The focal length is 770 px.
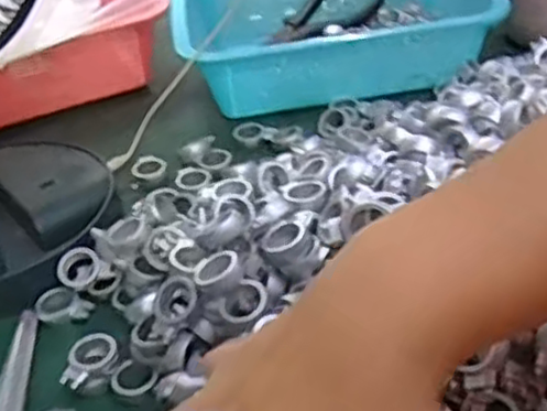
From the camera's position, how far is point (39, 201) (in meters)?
0.539

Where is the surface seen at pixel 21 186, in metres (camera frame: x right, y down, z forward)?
(-0.176, -0.013, 0.553)

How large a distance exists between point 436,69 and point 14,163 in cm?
33.7

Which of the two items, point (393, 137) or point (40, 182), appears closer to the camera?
point (393, 137)

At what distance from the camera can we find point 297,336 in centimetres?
23.6

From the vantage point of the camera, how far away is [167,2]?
67.0cm

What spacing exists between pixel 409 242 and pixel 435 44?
0.423 m

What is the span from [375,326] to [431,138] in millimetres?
233

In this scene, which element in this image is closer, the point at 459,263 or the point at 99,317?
the point at 459,263

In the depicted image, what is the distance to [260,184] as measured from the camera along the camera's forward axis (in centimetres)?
50.1

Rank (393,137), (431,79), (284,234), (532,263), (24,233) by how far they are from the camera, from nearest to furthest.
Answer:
(532,263) < (284,234) < (393,137) < (24,233) < (431,79)

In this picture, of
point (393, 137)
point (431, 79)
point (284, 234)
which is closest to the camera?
point (284, 234)

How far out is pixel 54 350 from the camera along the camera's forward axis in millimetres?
459

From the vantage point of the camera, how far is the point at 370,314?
225mm

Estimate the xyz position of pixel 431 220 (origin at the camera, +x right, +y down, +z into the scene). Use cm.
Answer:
(4.8, 0.5, 23.4)

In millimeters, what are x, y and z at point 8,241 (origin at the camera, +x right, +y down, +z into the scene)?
(-184, 25, 549)

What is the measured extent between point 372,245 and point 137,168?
381 mm

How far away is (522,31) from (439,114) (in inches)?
11.18

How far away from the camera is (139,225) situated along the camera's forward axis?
0.470 meters

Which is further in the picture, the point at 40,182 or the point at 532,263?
the point at 40,182

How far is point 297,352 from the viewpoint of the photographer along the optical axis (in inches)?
9.23

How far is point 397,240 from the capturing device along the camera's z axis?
233 mm

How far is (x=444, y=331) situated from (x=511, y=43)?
0.535m
